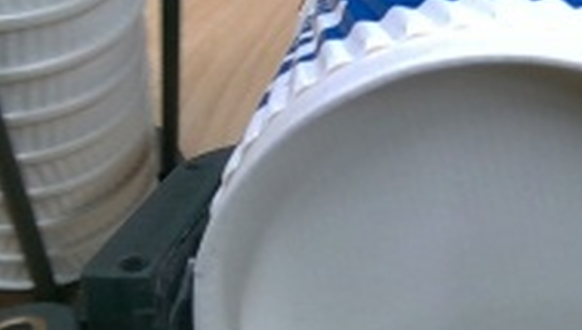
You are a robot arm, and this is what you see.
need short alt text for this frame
Blurry close-up of a round white object with a ridged blue-and-white side, next to a dark gripper part and a white stack.
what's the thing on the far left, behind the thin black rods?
It's a stack of white ribbed items that look like nested disposable cups.
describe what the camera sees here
A round pale object with a fluted blue-patterned side fills the right, with a dark green-black part beside it, a white ribbed stack and black rods at left, and light wood behind.
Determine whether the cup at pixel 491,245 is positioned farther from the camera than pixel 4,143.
No
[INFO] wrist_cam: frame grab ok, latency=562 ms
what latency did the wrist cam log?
The logged latency was 562 ms.
